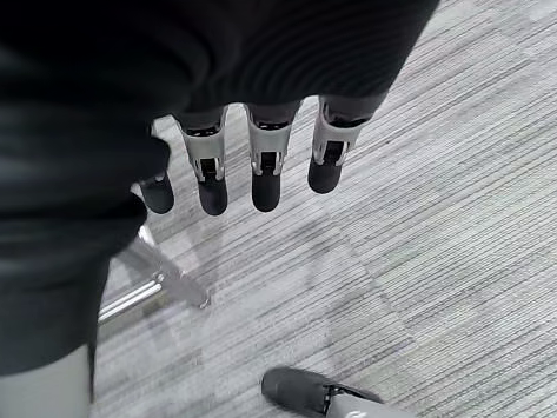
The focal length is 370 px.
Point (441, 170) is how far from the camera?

68 cm from the camera.

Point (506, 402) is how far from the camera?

57 cm from the camera.

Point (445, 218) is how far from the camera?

65 cm from the camera.

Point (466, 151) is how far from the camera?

69 cm from the camera.

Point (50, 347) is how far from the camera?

6 cm from the camera.

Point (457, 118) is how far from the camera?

71 cm from the camera.

